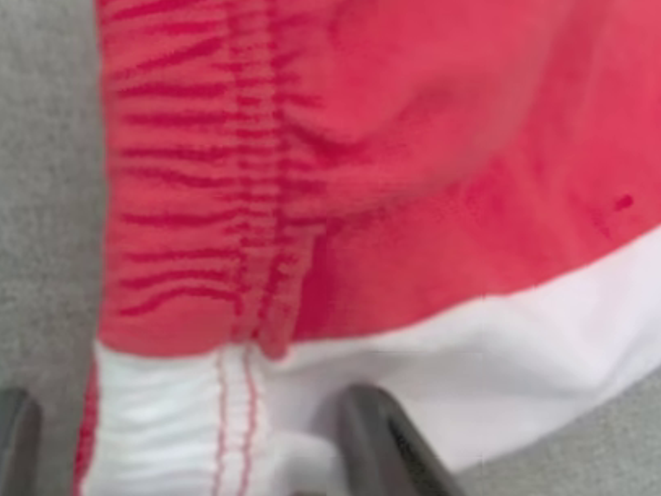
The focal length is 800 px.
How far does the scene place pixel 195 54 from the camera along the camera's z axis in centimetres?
7.5

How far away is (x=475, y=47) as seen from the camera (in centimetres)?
9.2

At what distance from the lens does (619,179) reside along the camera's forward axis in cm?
13.4

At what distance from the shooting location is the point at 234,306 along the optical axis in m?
0.082

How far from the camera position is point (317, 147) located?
0.252 feet

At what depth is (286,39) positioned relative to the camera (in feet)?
0.247

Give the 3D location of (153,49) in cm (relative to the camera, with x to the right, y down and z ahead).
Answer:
(-1.7, -1.9, 7.6)

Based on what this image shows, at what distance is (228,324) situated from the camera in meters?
0.082

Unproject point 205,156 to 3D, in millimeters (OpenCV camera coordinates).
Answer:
(-12, -9, 75)

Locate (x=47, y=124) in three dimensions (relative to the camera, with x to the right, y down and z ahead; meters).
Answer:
(-0.038, -0.017, 0.102)

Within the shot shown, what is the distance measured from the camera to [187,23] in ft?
0.246

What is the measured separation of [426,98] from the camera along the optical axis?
8.5 centimetres
